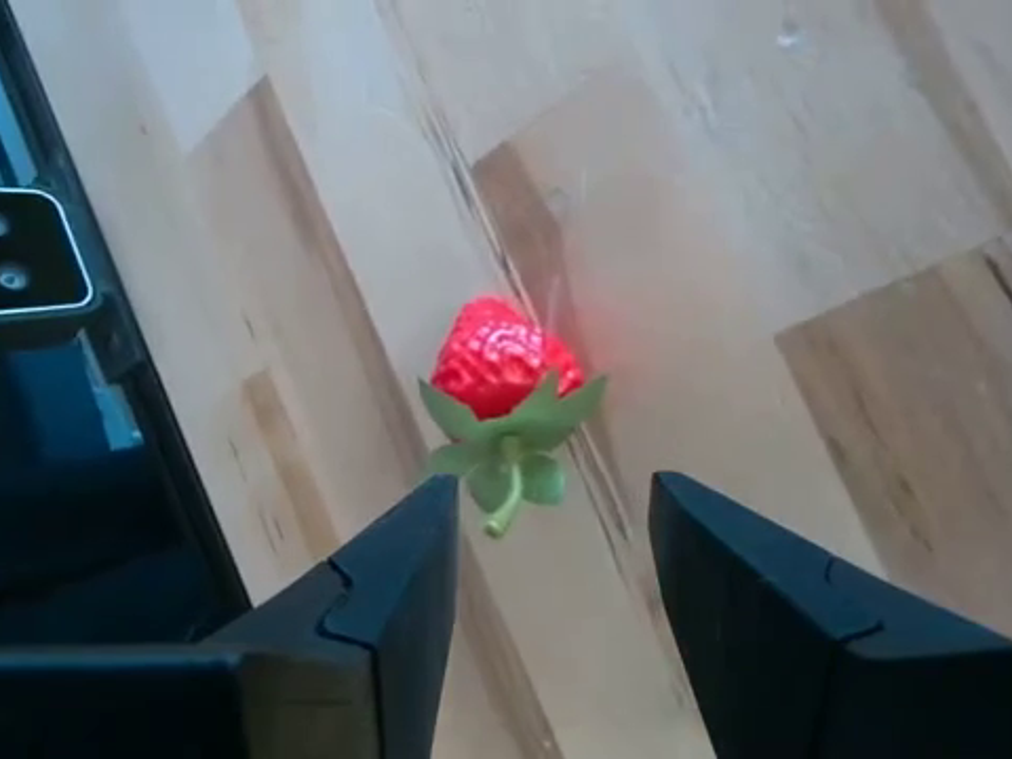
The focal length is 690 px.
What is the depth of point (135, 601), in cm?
73.9
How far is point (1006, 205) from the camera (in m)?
0.11
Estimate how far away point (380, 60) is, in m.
0.16
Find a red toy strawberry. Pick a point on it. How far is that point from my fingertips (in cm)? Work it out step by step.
Where the fingertips would meet: pixel (567, 495), depth ≈ 10.9 cm
Red toy strawberry: pixel (496, 363), depth ≈ 13.3 cm
Forward = object depth − fingertip depth = 13.3 − 10.9 = 2.4 cm
Right of the fingertips ≈ -1.1 cm
Down from the fingertips ≈ -2.1 cm
Total distance = √(forward² + right² + down²) = √(2.4² + (-1.1)² + (-2.1)²) = 3.4 cm
